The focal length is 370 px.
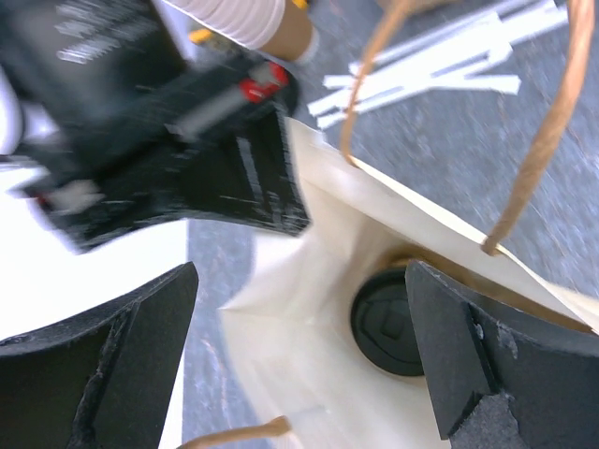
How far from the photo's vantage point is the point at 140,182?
5.01 inches

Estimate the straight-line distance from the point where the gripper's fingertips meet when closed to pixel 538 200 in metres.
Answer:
0.294

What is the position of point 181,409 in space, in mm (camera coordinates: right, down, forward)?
(-226, 336, 665)

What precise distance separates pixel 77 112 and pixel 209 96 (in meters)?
0.043

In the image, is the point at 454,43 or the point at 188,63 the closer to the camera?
the point at 188,63

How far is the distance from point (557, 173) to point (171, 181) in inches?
13.48

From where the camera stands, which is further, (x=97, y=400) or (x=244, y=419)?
(x=244, y=419)

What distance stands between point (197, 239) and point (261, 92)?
0.561m

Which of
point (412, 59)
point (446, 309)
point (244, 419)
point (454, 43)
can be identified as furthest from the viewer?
point (244, 419)

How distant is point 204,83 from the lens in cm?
12.9

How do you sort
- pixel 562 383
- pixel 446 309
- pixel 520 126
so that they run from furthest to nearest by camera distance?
pixel 520 126, pixel 446 309, pixel 562 383

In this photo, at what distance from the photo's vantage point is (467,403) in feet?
0.309

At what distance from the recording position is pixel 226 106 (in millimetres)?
136

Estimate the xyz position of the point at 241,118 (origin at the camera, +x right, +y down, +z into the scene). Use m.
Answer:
(-0.025, -0.042, 0.143)

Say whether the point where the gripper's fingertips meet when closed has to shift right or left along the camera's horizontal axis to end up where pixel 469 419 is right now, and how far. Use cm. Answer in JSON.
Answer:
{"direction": "right", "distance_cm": 4.4}

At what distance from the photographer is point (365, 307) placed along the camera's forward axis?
30.7 cm

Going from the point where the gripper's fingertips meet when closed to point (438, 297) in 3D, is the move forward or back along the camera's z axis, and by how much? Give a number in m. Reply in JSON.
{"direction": "back", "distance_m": 0.034}

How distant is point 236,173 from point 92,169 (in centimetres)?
6.6

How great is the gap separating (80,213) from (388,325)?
0.782ft

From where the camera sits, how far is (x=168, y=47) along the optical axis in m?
0.129

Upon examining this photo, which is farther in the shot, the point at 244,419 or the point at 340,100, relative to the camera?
the point at 244,419

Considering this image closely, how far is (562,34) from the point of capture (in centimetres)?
33.7

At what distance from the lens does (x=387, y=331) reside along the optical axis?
292 millimetres

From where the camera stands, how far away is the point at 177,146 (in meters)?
0.132

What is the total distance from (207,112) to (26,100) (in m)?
0.061

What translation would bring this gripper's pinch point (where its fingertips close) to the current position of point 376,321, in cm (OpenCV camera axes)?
(6.0, 5.9, 14.8)

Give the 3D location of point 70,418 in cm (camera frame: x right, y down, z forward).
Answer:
(-4.5, 3.7, 7.0)
